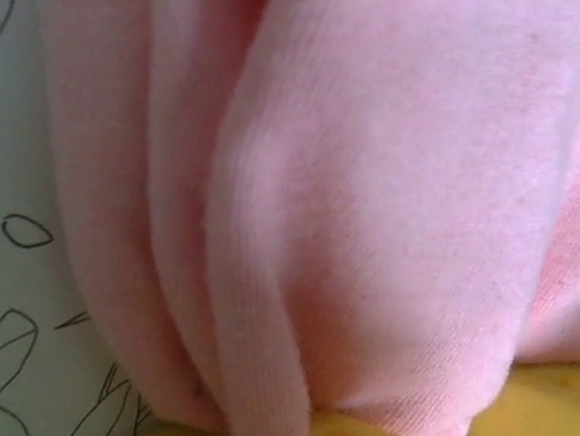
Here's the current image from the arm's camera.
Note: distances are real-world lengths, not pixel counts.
Q: Now find how far the point at 344,418 is from the point at 76,199. Roughly is fine. Use a full sentence.
A: Between the point at 76,199 and the point at 344,418, the distance is 49 millimetres.
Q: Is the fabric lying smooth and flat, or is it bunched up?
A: Bunched into soft folds
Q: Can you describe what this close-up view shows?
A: A soft pink cloth with several folds fills most of the view. Something yellow shows along the bottom edge, and on the left is a pale surface with dark line drawings that look like leaves or petals.
